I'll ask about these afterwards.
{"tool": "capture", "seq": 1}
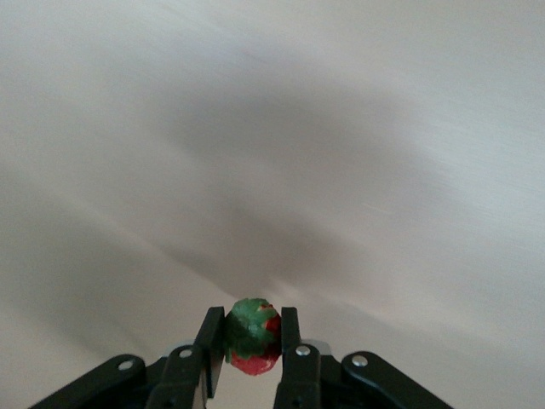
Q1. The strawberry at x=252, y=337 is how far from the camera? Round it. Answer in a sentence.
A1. It's roughly 14 cm from the lens.

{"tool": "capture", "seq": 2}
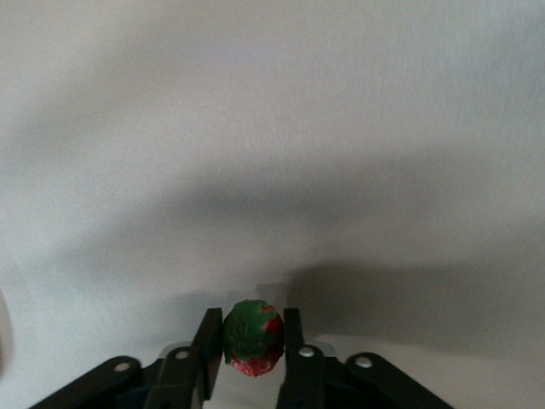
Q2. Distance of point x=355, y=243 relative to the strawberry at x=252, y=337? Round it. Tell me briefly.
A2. Estimated: 6 cm.

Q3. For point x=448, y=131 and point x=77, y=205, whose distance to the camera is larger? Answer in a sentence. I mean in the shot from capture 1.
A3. The farther one is point x=77, y=205.

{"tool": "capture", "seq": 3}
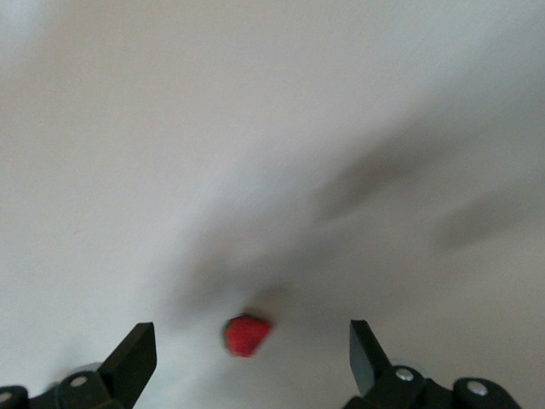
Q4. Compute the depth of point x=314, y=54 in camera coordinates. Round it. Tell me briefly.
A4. Around 19 cm.

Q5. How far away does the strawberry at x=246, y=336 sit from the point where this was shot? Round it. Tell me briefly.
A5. Roughly 27 cm.

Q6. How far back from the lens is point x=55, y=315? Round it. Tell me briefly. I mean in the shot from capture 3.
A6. About 40 cm from the camera.

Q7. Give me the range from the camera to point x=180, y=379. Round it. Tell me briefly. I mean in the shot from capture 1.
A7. Looks like 10 cm.

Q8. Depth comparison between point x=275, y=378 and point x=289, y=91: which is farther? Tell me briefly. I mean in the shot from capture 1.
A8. Looks like point x=275, y=378.

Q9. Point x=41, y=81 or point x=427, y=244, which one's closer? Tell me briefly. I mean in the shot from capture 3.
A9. Closer: point x=427, y=244

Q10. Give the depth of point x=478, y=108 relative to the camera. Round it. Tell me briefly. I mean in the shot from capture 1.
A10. Maybe 15 cm.

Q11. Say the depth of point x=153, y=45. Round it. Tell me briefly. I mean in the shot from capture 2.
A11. 16 cm, roughly.

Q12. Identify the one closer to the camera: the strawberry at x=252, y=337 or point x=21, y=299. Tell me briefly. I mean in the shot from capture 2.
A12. The strawberry at x=252, y=337.

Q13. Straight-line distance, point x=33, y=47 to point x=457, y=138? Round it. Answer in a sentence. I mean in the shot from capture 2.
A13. My estimate is 24 cm.

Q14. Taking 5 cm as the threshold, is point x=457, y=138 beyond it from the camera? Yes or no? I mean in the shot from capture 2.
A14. Yes

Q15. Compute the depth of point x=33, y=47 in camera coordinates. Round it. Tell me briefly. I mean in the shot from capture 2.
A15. 20 cm from the camera.

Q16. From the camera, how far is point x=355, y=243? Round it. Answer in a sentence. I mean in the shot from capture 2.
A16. It's about 15 cm away.

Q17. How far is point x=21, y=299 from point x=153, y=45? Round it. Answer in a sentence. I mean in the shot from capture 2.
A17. It comes to 22 cm.

